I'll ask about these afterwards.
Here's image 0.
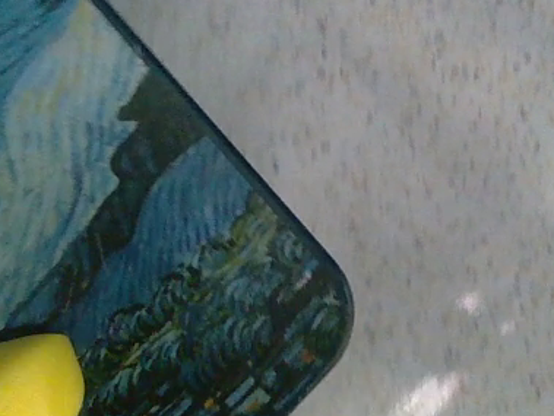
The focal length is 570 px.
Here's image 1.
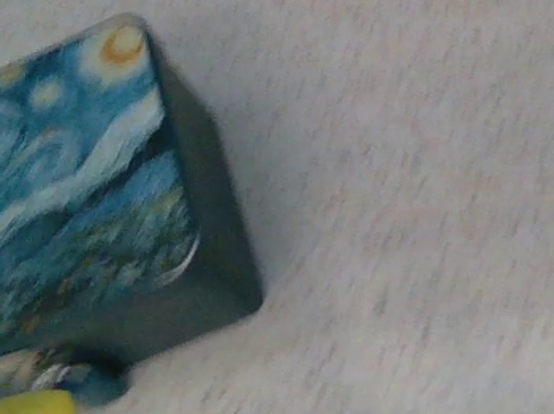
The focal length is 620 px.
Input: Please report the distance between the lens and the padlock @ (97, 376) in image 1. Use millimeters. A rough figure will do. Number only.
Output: 277
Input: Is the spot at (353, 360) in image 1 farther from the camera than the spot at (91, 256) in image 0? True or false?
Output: true
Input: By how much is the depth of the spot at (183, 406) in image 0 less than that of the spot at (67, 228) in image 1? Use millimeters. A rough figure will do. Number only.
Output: 142
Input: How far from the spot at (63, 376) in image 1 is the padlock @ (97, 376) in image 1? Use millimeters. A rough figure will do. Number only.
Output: 14
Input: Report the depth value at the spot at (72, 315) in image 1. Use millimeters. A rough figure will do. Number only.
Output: 232
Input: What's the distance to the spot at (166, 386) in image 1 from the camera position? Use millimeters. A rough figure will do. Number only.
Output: 290
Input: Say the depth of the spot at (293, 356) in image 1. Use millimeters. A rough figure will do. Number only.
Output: 275
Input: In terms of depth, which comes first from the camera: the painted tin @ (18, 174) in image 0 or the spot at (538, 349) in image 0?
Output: painted tin @ (18, 174) in image 0
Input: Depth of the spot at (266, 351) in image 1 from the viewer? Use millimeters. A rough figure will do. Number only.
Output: 281
